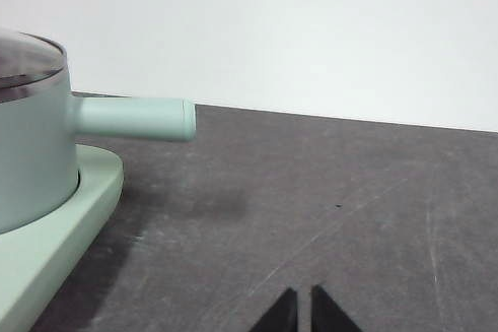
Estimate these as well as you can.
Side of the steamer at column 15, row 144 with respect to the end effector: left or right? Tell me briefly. From what I can see, left.
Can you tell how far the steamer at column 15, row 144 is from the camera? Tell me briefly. 26.5 cm or so.
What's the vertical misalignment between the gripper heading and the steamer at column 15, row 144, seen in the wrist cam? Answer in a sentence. I'd say 0.2 cm up.
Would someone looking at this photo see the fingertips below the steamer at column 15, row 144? Yes.
